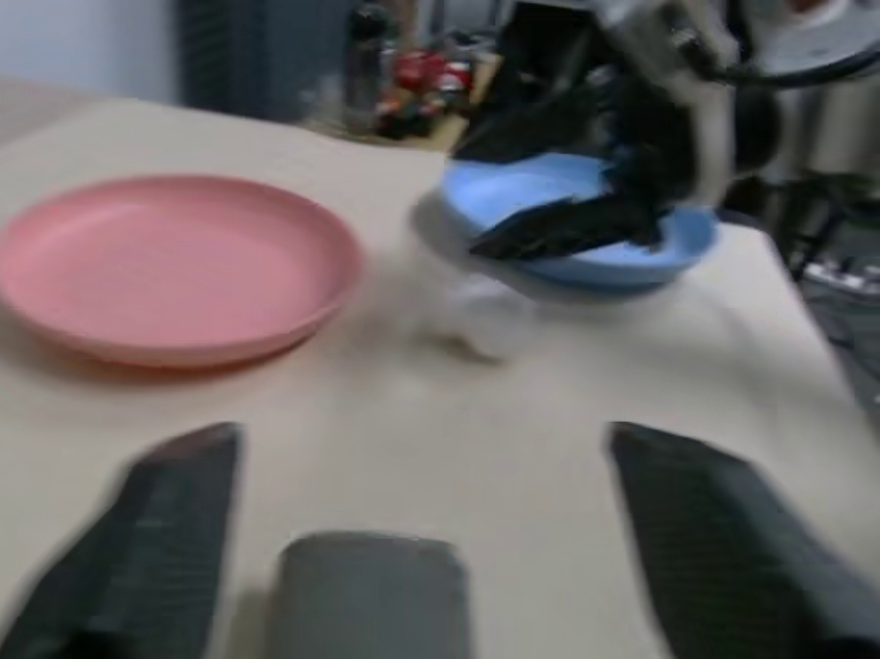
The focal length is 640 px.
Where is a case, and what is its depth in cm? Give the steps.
Position in the image: (367, 642)
Edge pixels: (265, 650), (472, 650)
Size in the image = 472 - 265 = 207 px
Actual size: about 5.8 cm
Distance = focal length * actual size / size in the image = 640 * 5.8 / 207 = 17.9 cm
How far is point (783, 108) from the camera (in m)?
0.29
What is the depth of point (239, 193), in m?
0.44
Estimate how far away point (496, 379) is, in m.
0.33
